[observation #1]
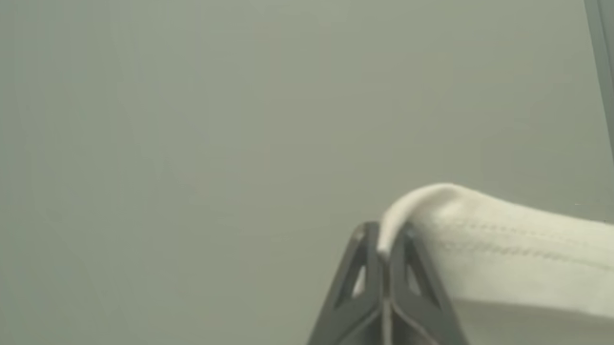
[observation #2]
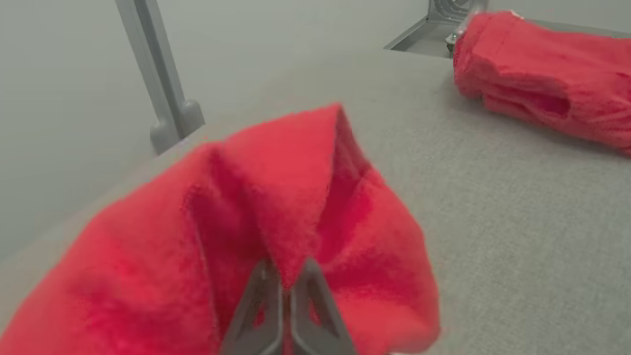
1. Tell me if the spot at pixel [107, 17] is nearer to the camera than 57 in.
Yes.
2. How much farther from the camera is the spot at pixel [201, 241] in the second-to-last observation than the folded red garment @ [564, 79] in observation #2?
6.2 in.
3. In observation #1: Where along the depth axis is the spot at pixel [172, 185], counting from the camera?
Approx. 18.6 in.
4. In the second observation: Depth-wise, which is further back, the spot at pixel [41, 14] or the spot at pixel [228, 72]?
The spot at pixel [228, 72].
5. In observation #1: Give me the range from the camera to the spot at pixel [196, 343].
Approx. 19.3 in.
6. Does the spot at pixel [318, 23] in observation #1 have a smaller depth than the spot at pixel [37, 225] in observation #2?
Yes.
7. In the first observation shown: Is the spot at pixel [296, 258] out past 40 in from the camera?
No.
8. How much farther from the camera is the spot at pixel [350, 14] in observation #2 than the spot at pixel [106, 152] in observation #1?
23.0 in.
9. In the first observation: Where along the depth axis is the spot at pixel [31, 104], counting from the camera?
Approx. 18.0 in.
